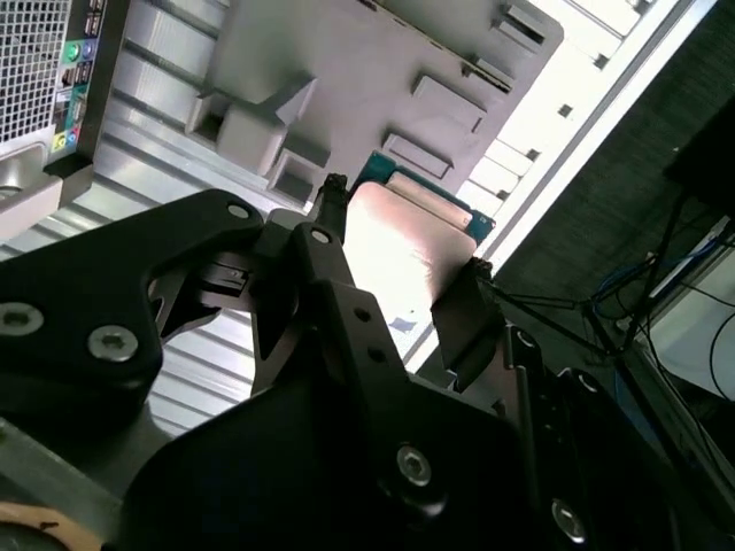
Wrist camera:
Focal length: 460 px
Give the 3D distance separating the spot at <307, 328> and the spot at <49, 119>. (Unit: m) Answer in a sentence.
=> The vector from the spot at <307, 328> to the spot at <49, 119> has a length of 0.332 metres.
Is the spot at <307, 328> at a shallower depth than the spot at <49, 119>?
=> Yes
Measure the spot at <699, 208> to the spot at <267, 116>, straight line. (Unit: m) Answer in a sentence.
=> As the crow flies, the spot at <699, 208> to the spot at <267, 116> is 1.390 metres.
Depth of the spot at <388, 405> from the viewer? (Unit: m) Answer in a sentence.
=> From the lens, the spot at <388, 405> is about 0.069 metres away.
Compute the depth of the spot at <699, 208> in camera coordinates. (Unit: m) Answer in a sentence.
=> The estimated depth of the spot at <699, 208> from the camera is 1.227 metres.
